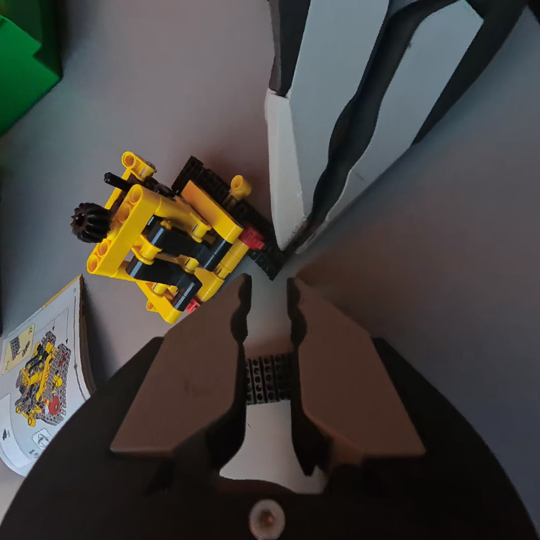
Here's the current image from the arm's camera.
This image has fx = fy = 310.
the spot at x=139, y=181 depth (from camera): 6 inches
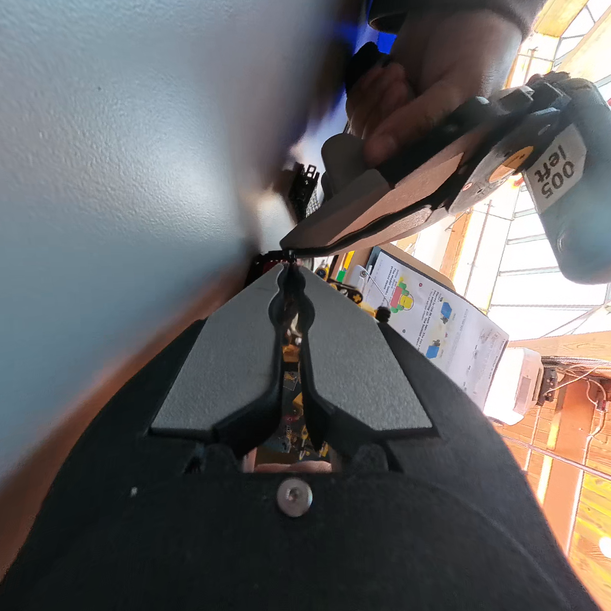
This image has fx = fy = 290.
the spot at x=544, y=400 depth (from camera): 114 inches
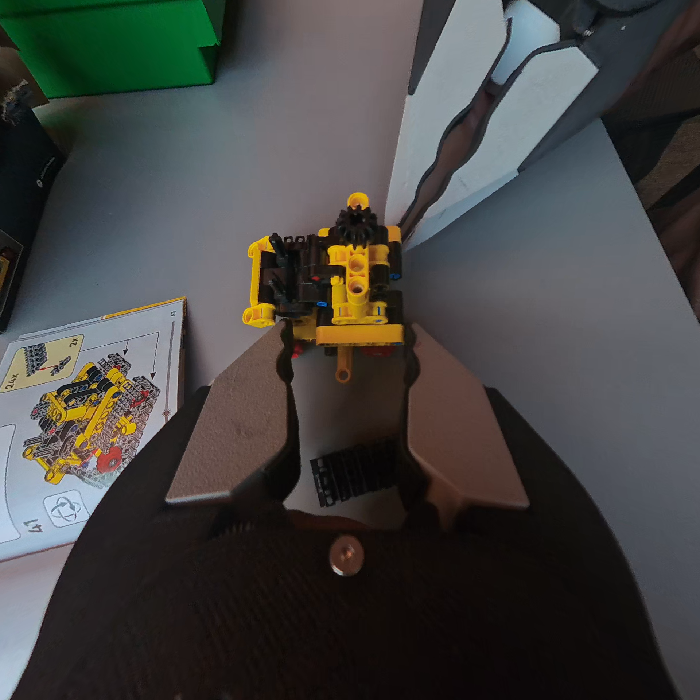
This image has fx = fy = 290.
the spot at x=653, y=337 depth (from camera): 6 inches
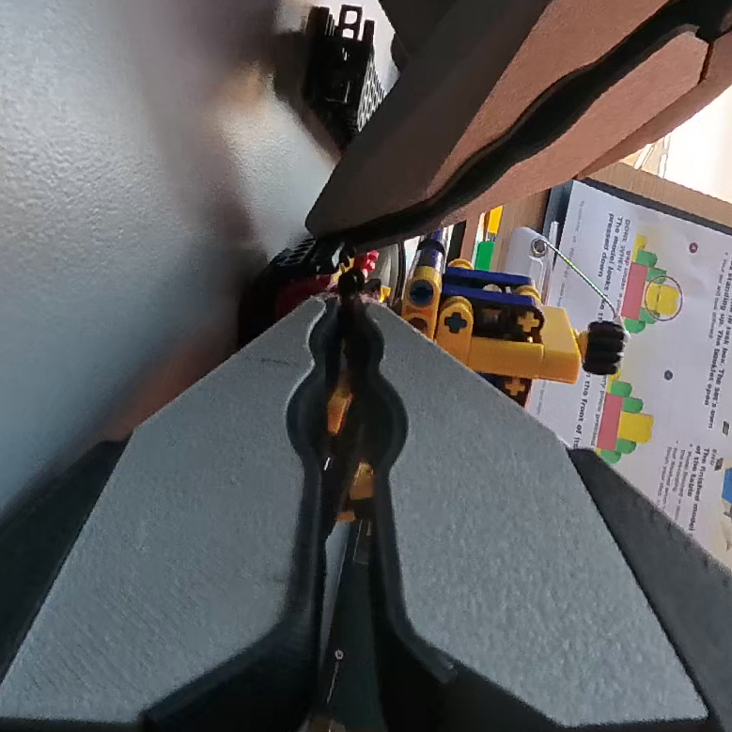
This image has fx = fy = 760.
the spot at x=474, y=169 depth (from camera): 7 inches
